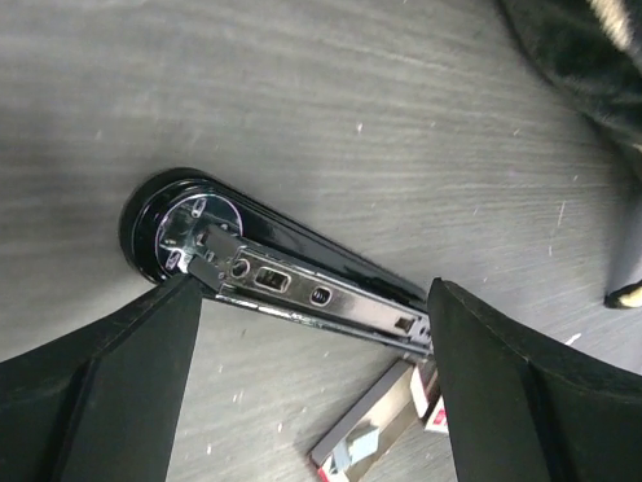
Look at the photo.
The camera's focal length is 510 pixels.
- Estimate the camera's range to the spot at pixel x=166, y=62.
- It's 139 millimetres away.
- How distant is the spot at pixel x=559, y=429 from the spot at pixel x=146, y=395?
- 75 millimetres or so.
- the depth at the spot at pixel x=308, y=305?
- Maybe 189 millimetres.
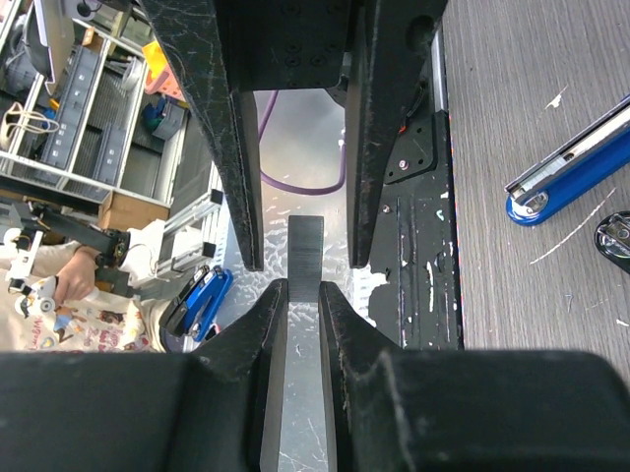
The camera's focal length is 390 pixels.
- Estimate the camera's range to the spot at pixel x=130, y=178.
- It's 3691 millimetres away.
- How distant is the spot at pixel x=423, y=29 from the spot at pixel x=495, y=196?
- 286 millimetres or so.
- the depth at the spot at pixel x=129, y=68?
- Maybe 3961 millimetres.
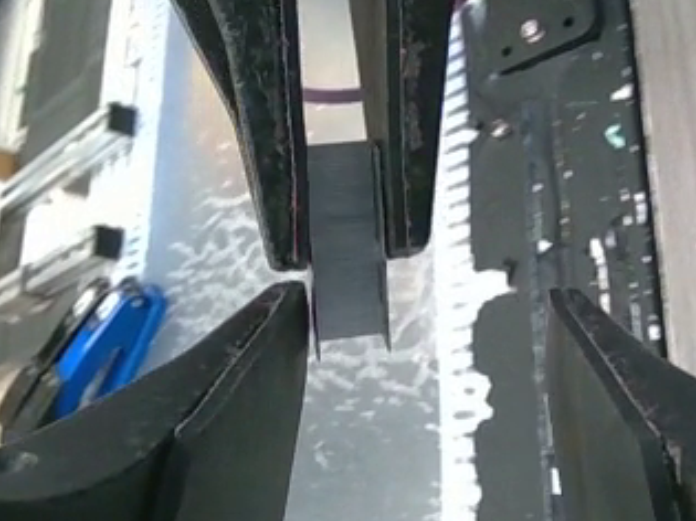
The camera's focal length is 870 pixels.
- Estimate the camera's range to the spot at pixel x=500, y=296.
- It's 427 millimetres away.
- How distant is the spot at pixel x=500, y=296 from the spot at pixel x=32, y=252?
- 612 millimetres or so.
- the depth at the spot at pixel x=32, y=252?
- Maybe 900 millimetres.
